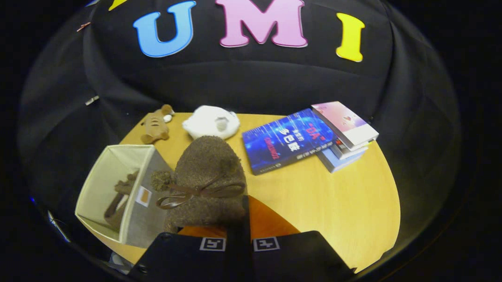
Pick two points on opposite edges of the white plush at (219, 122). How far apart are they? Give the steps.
Real size: about 19.6 cm
Opposite edges: (183, 122), (240, 123)
Size in pixels = sqrt((240 - 183)^2 + (123 - 122)^2) = 57 px
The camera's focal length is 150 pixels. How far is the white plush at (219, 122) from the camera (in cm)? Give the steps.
Depth = focal length * real size / size in pixels = 150 * 19.6 / 57 = 51.6 cm
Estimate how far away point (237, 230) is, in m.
0.084
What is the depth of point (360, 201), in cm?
29.9
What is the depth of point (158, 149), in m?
0.536
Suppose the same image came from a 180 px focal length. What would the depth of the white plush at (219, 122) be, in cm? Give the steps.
Depth = focal length * real size / size in pixels = 180 * 19.6 / 57 = 61.9 cm
